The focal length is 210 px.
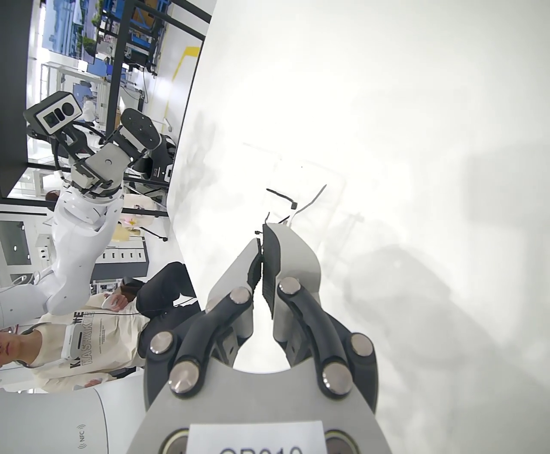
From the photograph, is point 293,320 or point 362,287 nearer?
point 293,320

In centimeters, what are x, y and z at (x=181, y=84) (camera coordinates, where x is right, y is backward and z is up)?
(-107.6, -259.9, 177.9)

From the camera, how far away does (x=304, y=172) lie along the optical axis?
0.616 feet

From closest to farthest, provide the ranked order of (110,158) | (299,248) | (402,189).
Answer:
(299,248) < (402,189) < (110,158)

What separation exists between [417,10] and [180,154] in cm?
47.1

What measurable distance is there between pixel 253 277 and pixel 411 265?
9.5cm

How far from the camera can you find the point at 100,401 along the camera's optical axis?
0.37m

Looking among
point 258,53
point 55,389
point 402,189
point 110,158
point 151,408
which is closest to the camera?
point 151,408

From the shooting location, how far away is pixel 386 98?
0.13 meters

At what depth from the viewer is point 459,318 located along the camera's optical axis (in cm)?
9.9

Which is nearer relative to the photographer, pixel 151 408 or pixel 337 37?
pixel 151 408

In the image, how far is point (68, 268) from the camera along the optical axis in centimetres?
45.0

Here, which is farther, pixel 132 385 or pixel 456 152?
pixel 132 385

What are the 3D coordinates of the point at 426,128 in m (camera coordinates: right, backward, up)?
(0.095, -0.114, 0.055)

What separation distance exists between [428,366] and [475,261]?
2.55 inches

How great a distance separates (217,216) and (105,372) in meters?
1.15

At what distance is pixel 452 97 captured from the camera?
0.339ft

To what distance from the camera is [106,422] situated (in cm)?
34.2

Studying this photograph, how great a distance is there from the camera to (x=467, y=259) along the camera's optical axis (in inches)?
3.87

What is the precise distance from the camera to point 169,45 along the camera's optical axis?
314.4 centimetres

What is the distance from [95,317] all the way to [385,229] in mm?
1313

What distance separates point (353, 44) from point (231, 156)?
0.628 feet

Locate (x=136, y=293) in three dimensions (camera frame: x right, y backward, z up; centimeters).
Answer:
(-68.9, -110.4, -38.6)
